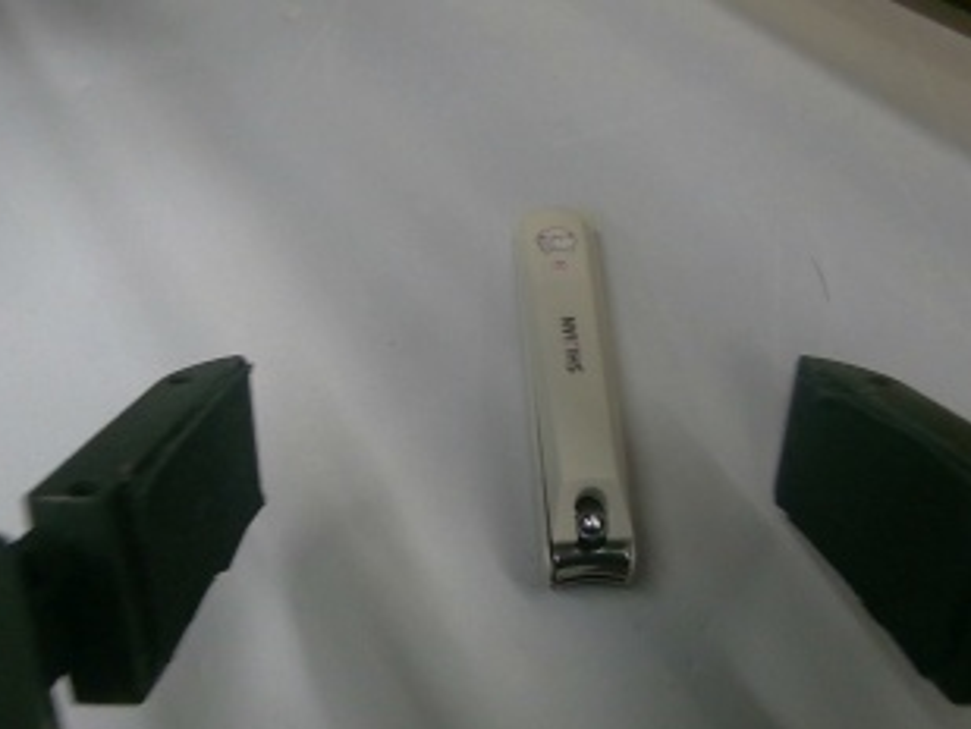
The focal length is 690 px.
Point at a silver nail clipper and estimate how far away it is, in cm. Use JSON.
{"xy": [573, 416], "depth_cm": 11.2}
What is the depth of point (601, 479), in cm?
10.5
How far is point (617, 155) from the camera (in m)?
0.148
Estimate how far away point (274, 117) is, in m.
0.162
